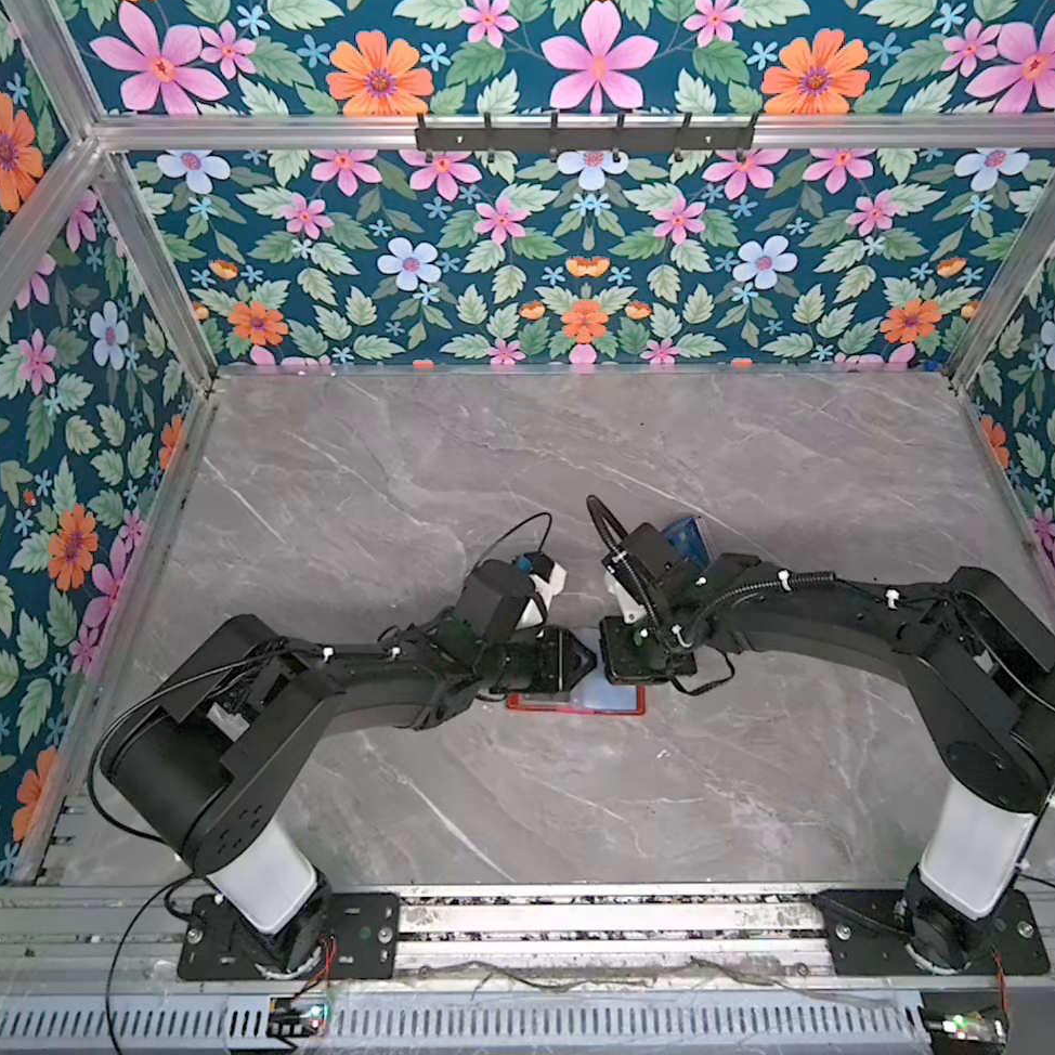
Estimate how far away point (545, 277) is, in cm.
114.9
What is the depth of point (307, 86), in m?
0.920
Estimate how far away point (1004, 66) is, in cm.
90.0
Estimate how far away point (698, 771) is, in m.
0.862
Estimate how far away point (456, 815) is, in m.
0.837
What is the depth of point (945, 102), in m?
0.934
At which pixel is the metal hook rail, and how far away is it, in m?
(686, 140), 0.935 m
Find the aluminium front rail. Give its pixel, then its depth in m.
(0, 948), 0.776 m
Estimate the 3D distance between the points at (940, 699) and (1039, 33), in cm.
77.9
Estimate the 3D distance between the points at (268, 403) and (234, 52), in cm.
49.7
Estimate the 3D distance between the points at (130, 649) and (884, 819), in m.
0.886
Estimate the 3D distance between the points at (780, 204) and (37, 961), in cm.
116.9
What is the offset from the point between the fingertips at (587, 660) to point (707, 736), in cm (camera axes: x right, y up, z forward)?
13.2, -7.8, -2.5
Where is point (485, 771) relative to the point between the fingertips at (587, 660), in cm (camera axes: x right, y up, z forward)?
-11.3, -11.0, -4.1
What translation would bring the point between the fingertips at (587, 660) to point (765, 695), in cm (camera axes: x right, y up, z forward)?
20.5, -4.3, 0.7
